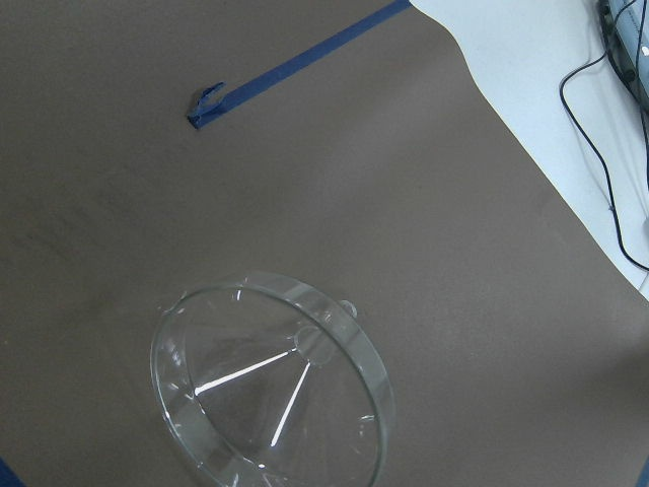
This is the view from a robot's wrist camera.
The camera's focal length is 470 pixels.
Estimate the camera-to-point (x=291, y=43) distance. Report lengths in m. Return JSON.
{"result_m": 0.323}
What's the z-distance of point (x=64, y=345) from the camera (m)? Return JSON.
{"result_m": 0.223}
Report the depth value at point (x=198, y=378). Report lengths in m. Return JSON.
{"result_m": 0.243}
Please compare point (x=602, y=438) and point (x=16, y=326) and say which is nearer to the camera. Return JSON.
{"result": "point (x=16, y=326)"}
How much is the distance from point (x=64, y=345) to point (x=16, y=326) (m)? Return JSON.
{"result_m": 0.022}
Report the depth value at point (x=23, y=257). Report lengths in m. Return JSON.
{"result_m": 0.226}
